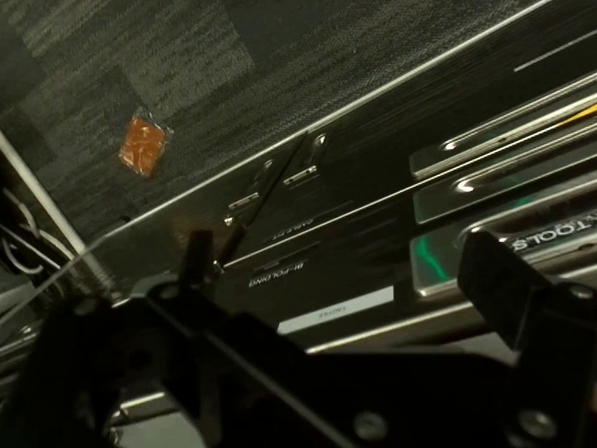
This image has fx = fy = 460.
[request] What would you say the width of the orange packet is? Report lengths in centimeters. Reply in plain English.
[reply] 11.1cm, roughly.
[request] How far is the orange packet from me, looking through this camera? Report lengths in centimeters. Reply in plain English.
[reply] 117.9cm or so.
